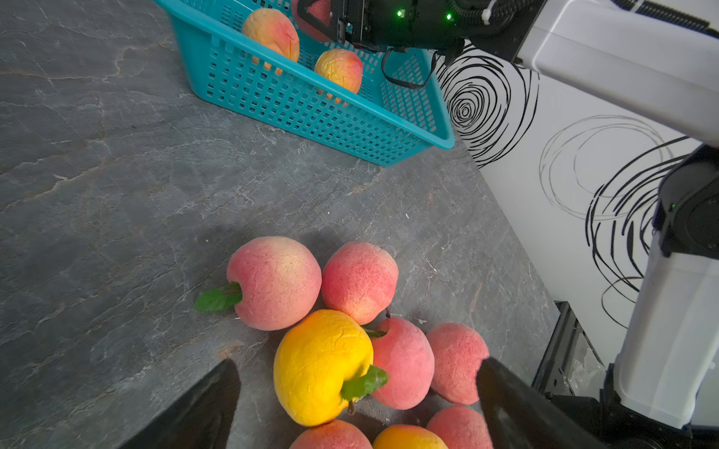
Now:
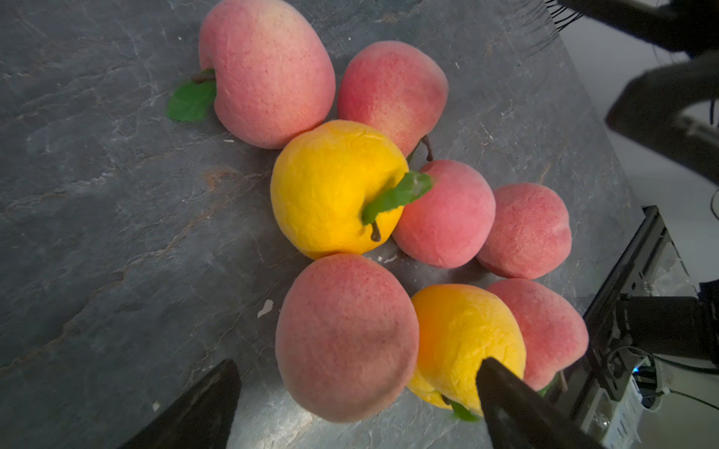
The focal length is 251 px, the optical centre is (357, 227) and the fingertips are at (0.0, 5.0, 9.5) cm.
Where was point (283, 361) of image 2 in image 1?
out of view
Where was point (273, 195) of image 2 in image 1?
[277, 380]
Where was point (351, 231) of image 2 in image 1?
[333, 407]
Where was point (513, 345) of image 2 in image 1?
out of view
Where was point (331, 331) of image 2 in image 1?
out of view
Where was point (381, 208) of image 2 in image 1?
[354, 394]
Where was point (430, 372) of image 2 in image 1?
out of view
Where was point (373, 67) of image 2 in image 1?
[348, 272]
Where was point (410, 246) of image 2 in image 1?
[376, 396]
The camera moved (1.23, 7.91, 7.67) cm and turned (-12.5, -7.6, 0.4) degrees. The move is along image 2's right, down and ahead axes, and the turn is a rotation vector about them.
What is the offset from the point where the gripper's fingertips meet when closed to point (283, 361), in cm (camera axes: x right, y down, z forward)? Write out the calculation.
In image 1: out of view, so can't triangulate
Estimated depth ≈ 11.3 cm
Right of the camera ≈ -3.3 cm
Down from the camera ≈ 5.7 cm
Offset = (right, down, depth) - fingertips = (-3.3, 5.7, 11.3) - (0.0, 5.0, 9.5) = (-3.3, 0.7, 1.8) cm
Between the fingers? maybe
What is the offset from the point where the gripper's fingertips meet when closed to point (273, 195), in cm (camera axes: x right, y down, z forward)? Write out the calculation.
In image 1: (277, 380)
Lens distortion: small, but non-square pixels can throw off triangulation
Estimated depth ≈ 13.1 cm
Right of the camera = (x - centre x) * depth / focal length = (273 - 357) * 13.1 / 251 = -4.4 cm
Down from the camera = (y - centre y) * depth / focal length = (195 - 227) * 13.1 / 251 = -1.7 cm
Offset = (right, down, depth) - fingertips = (-4.4, -1.7, 13.1) - (0.0, 5.0, 9.5) = (-4.4, -6.7, 3.6) cm
Between the fingers? no
